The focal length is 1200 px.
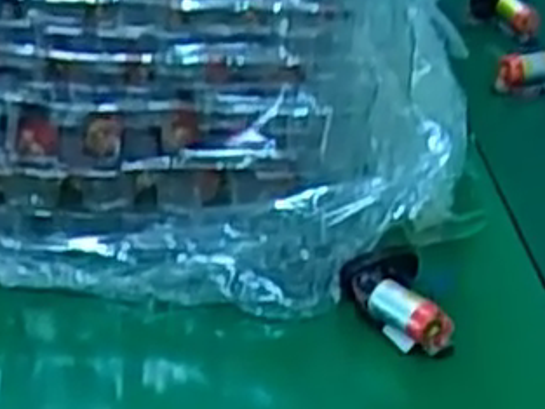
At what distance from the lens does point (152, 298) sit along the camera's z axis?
0.47 meters

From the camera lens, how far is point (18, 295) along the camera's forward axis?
469mm

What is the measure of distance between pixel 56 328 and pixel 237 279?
75 millimetres

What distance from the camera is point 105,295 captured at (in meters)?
0.47

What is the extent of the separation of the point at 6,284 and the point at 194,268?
0.242 ft

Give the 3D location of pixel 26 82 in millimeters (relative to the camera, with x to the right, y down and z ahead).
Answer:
(-88, -44, 442)

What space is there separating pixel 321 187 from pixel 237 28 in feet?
0.23

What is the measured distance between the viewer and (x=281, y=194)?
44.6 cm

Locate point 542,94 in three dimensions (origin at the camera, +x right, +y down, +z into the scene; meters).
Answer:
(0.153, -0.062, 0.670)

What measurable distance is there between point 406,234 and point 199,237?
0.09 metres

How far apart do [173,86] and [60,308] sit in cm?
10.1

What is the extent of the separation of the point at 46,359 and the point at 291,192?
124 millimetres

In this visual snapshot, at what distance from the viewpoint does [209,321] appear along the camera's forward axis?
468mm

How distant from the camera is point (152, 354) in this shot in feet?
1.58

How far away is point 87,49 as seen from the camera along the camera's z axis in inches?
16.60

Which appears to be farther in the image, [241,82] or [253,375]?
[253,375]

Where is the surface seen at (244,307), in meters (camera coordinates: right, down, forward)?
(-0.011, 0.040, 0.466)

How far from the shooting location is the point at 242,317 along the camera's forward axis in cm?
46.7

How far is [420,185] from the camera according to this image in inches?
18.05
